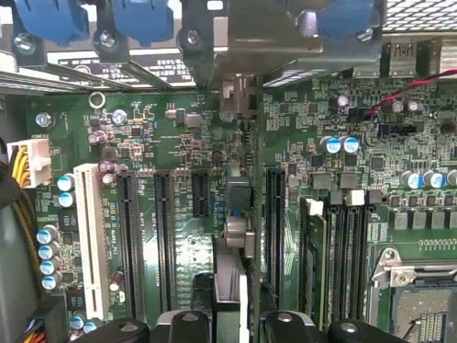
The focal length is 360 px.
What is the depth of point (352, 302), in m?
0.21
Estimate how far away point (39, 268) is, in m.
0.21
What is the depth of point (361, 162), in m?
0.20
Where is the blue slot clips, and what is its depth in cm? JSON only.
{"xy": [53, 13], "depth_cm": 7.3}
